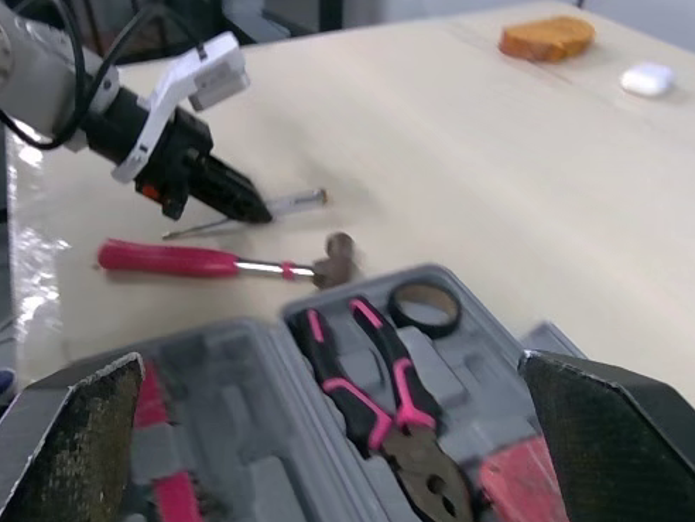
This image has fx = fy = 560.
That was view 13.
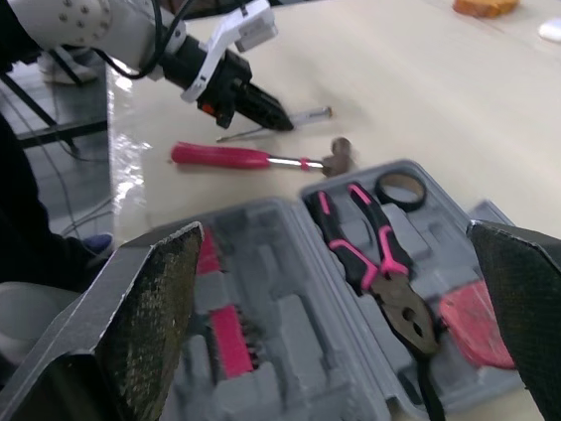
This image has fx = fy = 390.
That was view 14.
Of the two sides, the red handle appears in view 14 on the left.
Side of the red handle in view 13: left.
